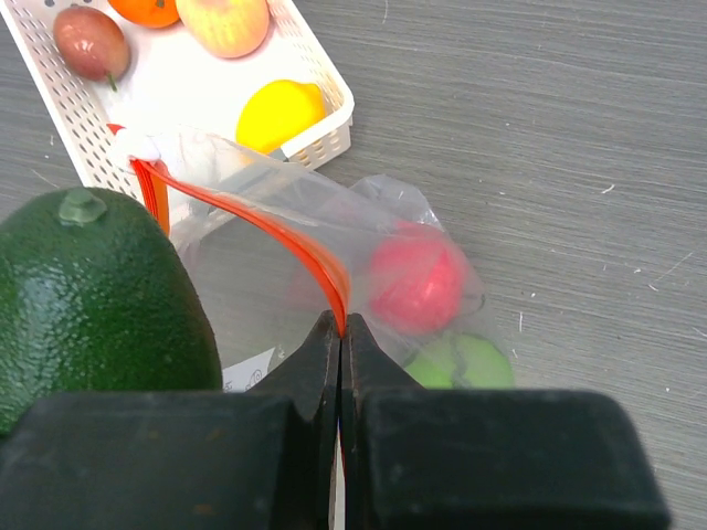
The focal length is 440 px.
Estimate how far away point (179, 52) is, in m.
0.425
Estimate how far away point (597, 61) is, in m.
0.384
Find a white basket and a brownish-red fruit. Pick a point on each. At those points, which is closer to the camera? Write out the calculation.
White basket: pixel (333, 91), depth ≈ 34.4 cm
Brownish-red fruit: pixel (92, 42), depth ≈ 38.4 cm
Compare the depths: 34.4 < 38.4
Answer: white basket
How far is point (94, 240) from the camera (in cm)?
7.9
